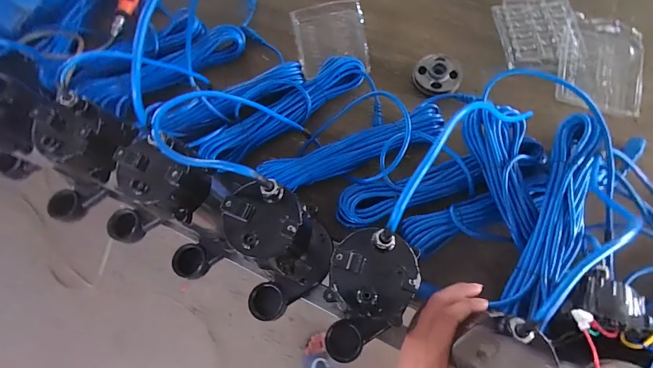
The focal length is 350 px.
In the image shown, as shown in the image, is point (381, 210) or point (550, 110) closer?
point (381, 210)

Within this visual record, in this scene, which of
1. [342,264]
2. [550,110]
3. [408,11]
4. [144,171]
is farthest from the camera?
[408,11]

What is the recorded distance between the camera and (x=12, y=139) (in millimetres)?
483

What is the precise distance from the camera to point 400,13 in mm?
807

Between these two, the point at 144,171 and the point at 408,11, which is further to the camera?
the point at 408,11

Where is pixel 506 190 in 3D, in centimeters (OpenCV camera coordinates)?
(26.9, 1.0, 52.0)

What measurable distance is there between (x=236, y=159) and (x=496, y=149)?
17.02 inches

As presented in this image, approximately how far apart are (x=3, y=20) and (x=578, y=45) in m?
1.167

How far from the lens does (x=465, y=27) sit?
76.6cm

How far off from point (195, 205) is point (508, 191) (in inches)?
17.42

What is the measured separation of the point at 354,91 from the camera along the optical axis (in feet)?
2.259

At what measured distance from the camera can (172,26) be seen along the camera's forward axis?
778 millimetres

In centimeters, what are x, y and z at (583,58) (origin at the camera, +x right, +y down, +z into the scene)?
(49.8, -24.2, 67.4)

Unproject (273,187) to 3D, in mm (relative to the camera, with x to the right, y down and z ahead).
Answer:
(-54, 3, 360)

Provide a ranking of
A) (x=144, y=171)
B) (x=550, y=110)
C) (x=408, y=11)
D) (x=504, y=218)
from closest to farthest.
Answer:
(x=144, y=171)
(x=504, y=218)
(x=550, y=110)
(x=408, y=11)

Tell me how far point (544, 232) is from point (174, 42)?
807 mm

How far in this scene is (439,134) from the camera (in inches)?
24.41

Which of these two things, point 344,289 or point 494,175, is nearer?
point 344,289

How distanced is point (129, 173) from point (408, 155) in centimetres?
45.9

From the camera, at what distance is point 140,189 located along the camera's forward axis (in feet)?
1.288

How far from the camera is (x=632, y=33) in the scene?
66.2 centimetres

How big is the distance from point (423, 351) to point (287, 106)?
45.9 cm

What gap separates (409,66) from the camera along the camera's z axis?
71.6 centimetres
